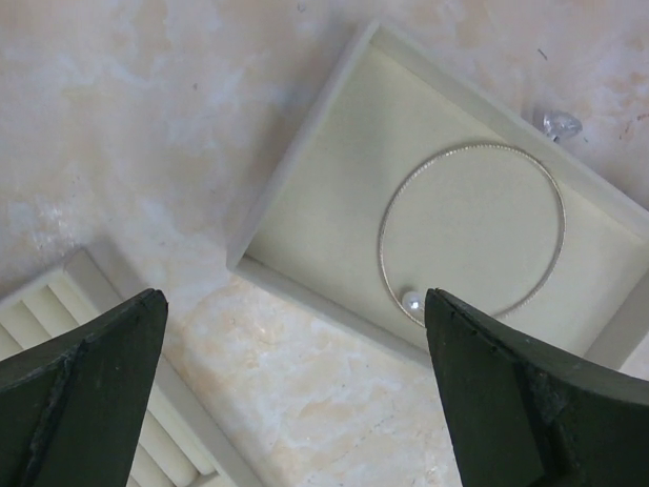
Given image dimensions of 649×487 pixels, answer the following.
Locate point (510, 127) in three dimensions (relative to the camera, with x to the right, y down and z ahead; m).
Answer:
(0.092, -0.058, 0.232)

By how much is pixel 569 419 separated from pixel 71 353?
0.295ft

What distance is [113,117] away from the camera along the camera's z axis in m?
0.21

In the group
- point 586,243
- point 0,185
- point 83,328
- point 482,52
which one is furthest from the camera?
point 586,243

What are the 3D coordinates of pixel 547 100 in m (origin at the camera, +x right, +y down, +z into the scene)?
(0.119, -0.077, 0.251)

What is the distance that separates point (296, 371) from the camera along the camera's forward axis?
264mm

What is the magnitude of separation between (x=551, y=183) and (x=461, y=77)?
92 mm

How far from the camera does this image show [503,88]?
24.5 centimetres

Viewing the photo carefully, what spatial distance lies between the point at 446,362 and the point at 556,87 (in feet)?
0.62

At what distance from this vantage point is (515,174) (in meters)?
0.26

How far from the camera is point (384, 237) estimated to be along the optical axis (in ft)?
0.82

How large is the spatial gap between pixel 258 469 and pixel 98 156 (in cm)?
20.4

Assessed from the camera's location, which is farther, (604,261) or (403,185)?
(604,261)

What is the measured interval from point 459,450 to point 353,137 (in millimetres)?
159

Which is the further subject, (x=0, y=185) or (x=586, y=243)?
(x=586, y=243)

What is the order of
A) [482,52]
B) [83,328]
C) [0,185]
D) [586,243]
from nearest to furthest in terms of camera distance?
[83,328], [0,185], [482,52], [586,243]

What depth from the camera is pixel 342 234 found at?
0.807 feet

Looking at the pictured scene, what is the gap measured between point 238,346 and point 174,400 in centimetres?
4.5

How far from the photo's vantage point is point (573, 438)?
7.3cm

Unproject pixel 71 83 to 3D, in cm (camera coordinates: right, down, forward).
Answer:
(-12.0, -7.5, 20.5)

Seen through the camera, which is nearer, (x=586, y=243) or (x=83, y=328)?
(x=83, y=328)

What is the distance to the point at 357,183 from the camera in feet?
0.79

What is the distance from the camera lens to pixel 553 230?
26.9 centimetres
